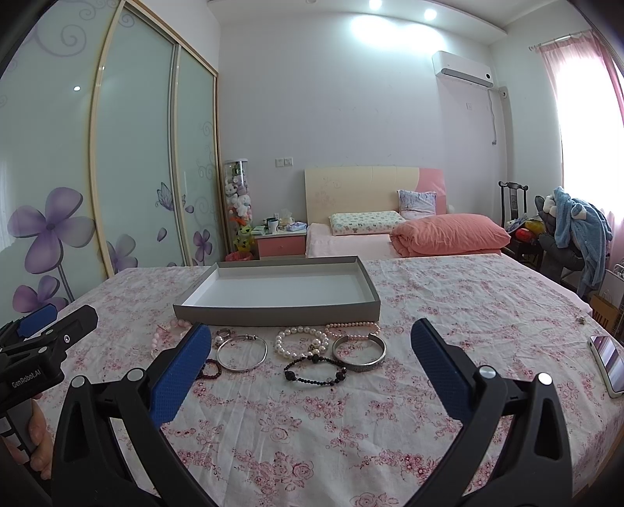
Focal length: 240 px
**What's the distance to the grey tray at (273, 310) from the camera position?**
I'd say 32.9 centimetres.

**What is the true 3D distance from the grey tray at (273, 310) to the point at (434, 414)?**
It's about 24.5 centimetres.

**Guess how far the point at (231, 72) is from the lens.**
About 195.7 centimetres from the camera.

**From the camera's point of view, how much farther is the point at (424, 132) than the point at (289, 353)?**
Estimated 185.8 centimetres.

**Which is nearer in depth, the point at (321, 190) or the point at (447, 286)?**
The point at (447, 286) is in front.

